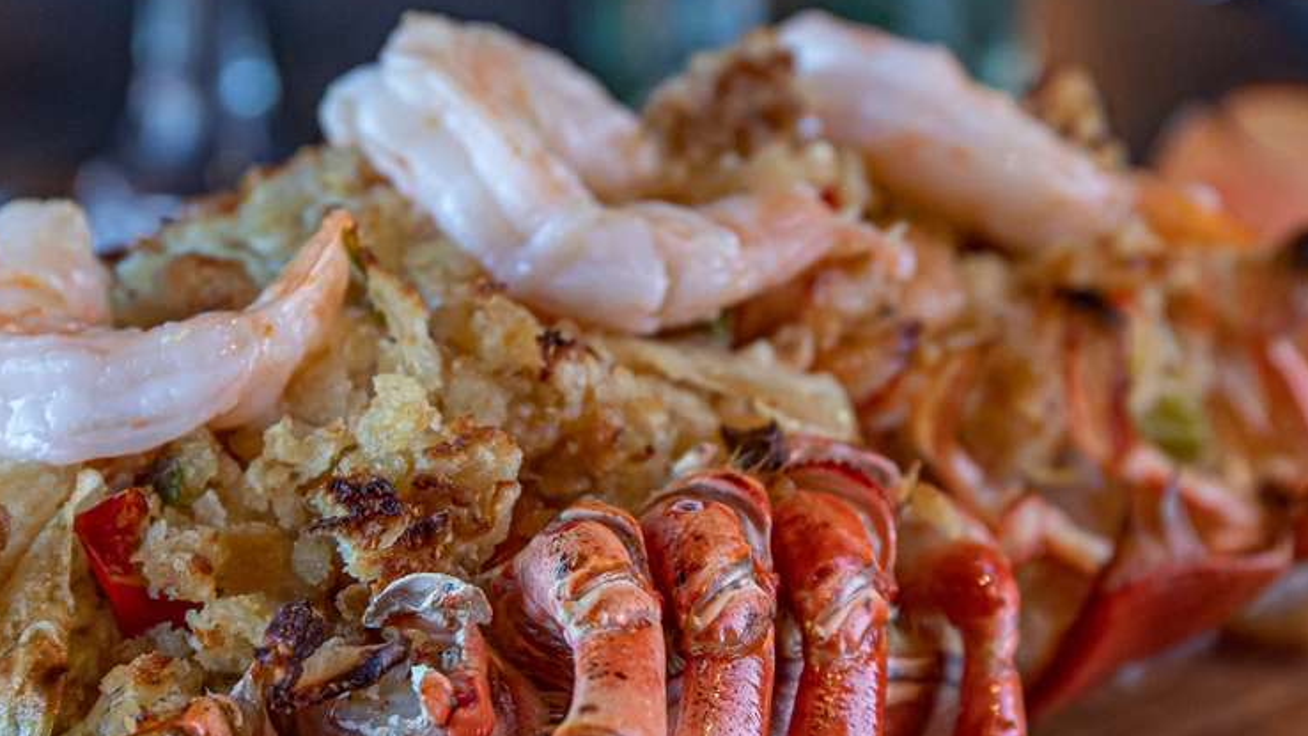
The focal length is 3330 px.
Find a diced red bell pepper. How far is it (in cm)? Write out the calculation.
Location: (121, 566)
Endpoints: (105, 499), (147, 630)
Size in pixels = sqrt((147 - 105)^2 + (630 - 499)^2) = 138 px
Real size: about 1.6 cm
Depth = focal length * real size / size in pixels = 3330 * 1.6 / 138 = 38.6 cm
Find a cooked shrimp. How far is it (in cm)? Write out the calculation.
Location: (562, 185)
Endpoints: (341, 78), (780, 282)
Size in pixels = sqrt((780 - 341)^2 + (282 - 78)^2) = 484 px
Real size: about 6.2 cm
Depth = focal length * real size / size in pixels = 3330 * 6.2 / 484 = 42.7 cm
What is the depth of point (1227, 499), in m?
0.493
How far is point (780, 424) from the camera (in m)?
0.423
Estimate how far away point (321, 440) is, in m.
0.391
